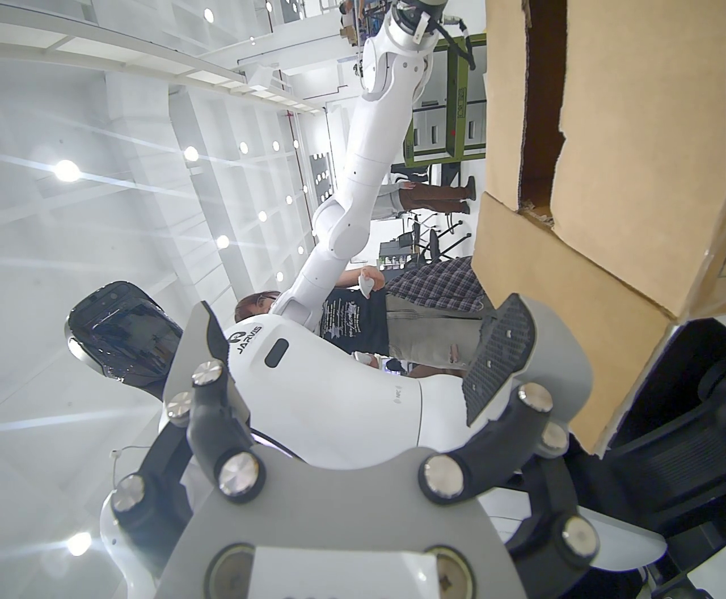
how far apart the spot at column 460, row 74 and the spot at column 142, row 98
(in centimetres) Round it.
487 cm.
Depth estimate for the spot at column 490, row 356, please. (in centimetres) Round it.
9 cm.
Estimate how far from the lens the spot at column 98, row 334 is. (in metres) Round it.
0.47 m.
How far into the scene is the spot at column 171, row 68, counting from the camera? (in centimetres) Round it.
391 cm.
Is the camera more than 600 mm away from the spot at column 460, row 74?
Yep.
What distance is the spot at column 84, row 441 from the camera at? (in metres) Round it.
2.98 m.
